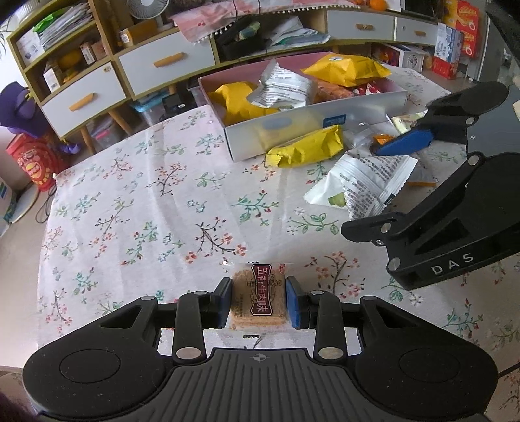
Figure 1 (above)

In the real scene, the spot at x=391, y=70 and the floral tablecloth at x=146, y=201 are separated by 21.5 inches, point to point.
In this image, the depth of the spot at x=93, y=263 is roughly 8.5 inches.
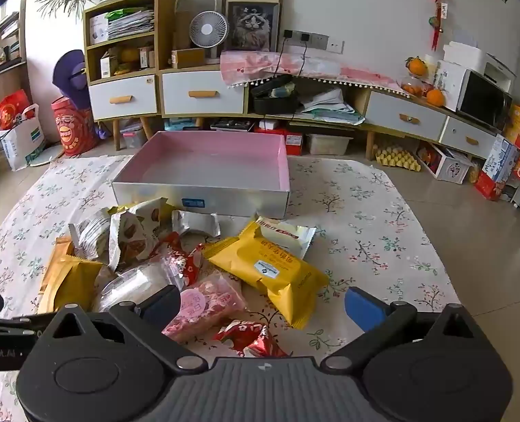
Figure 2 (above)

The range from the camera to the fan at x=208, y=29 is 35.6 inches.
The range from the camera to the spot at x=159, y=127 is 46.2 inches.
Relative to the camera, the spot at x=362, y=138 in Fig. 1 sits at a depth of 9.2 inches.
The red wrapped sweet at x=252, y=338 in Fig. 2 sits 7.4 inches from the camera.
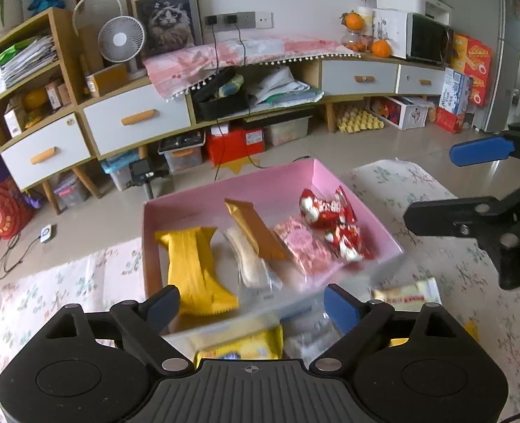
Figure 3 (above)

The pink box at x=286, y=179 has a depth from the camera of 14.7 inches.
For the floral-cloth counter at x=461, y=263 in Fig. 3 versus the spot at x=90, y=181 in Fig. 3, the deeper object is the spot at x=90, y=181 in Fig. 3.
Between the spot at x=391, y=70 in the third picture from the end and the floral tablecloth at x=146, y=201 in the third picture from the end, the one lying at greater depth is the spot at x=391, y=70 in the third picture from the end.
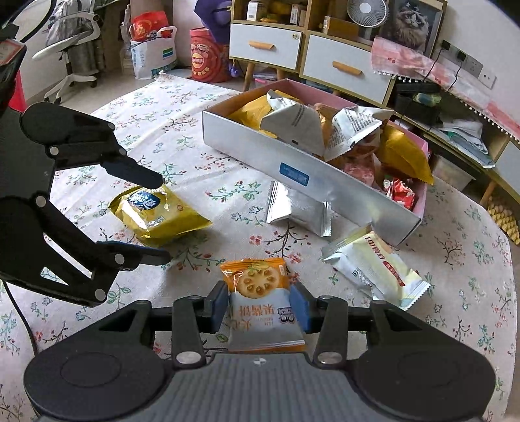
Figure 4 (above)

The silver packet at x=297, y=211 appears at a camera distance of 8.1 inches.
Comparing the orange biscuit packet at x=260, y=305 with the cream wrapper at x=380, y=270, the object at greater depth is the cream wrapper.
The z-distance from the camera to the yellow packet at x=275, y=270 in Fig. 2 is 9.0 inches.
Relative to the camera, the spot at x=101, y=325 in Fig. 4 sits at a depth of 2.5 inches.
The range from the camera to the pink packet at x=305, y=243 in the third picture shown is 10.6 inches.
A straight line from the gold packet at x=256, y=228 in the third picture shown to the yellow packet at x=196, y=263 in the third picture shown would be 3.0 inches long.
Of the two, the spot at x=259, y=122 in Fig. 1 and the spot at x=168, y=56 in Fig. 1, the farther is the spot at x=168, y=56 in Fig. 1.
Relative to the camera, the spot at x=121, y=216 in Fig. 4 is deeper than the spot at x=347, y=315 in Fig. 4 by 3.9 inches.
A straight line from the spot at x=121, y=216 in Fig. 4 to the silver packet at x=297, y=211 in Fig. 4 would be 6.0 inches long.
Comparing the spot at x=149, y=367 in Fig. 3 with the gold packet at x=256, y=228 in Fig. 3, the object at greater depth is the gold packet at x=256, y=228 in Fig. 3.
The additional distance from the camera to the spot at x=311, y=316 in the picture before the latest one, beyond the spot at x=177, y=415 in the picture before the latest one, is 7.4 inches.
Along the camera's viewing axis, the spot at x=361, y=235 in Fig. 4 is 8.1 inches out.
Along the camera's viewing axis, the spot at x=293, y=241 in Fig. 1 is 7.9 inches out.
